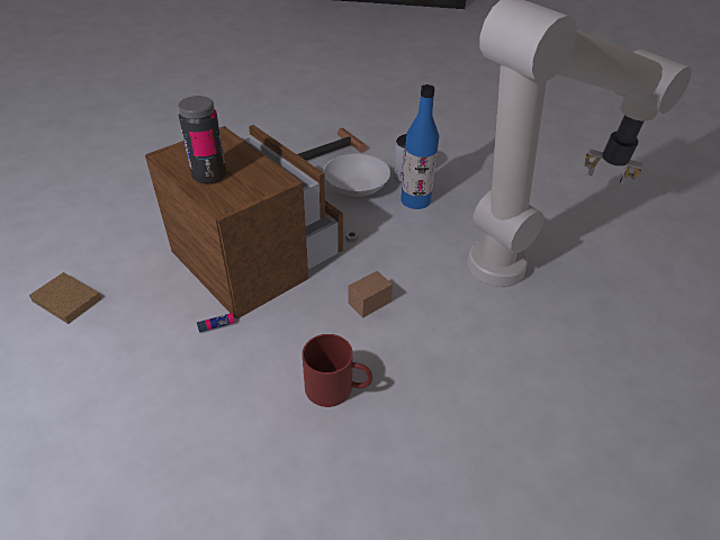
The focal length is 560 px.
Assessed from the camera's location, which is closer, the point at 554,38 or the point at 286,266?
the point at 554,38

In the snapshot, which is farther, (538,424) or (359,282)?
(359,282)

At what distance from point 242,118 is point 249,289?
0.81 metres

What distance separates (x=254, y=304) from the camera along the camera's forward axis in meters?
1.13

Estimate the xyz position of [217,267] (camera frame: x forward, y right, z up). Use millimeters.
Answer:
(1054, -268, 5)

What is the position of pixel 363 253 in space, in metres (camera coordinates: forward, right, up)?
(1.268, 0.009, 0.037)

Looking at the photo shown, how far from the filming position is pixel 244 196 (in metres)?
1.00

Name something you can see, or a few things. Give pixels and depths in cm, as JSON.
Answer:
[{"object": "bowl", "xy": [357, 174], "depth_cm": 148.9}, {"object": "mug", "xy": [330, 360], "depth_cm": 101.6}, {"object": "battery", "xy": [215, 322], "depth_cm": 108.4}, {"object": "hammer", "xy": [335, 145], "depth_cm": 156.8}]

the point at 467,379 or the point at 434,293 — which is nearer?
the point at 467,379

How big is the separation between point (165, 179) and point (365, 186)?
1.818 feet

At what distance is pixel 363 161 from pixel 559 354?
0.72 m

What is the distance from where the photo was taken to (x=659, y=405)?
0.99 meters

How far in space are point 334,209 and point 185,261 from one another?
1.128ft

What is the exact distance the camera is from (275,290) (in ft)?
3.77

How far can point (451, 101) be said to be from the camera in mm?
1821

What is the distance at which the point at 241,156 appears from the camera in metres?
1.09

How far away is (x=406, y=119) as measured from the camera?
1.73 metres

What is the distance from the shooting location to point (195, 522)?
0.82 meters
